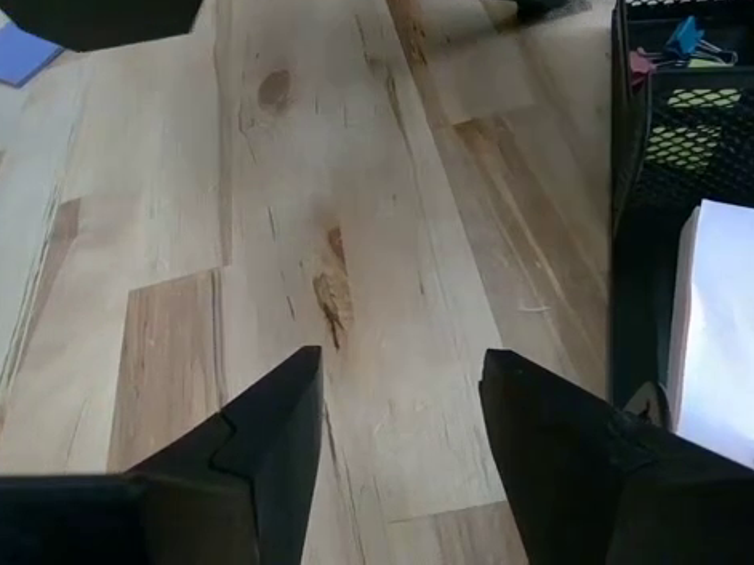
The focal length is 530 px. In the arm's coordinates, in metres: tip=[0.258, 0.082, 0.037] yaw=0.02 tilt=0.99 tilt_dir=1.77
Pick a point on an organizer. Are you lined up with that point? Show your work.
Organizer: at (738, 133)
Where the gripper would land if it went straight down: (439, 442)
Error right in the image ≈ 0.088 m
Error up in the image ≈ 0.061 m
Image right, in the arm's axes = (cos(yaw), sin(yaw)) = (cos(0.02), sin(0.02)) = (1.000, 0.020)
Image up, in the arm's axes = (-sin(yaw), cos(yaw)) = (-0.020, 1.000)
Move = error right * image right + error up * image up = 0.088 * (1.000, 0.020) + 0.061 * (-0.020, 1.000) = (0.087, 0.063) m
New position = tip + move = (0.258, 0.082) + (0.087, 0.063) = (0.345, 0.145) m
Length of the move = sqrt(0.087^2 + 0.063^2) = 0.107 m
Lined up (within 0.02 m)? 0.107 >= 0.02, so no
